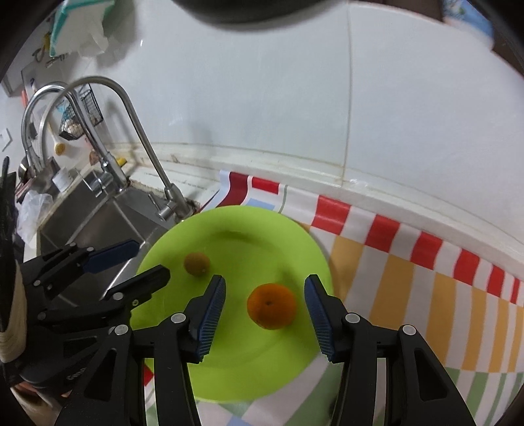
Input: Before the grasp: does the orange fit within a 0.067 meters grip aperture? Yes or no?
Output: yes
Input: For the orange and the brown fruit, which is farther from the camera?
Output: brown fruit
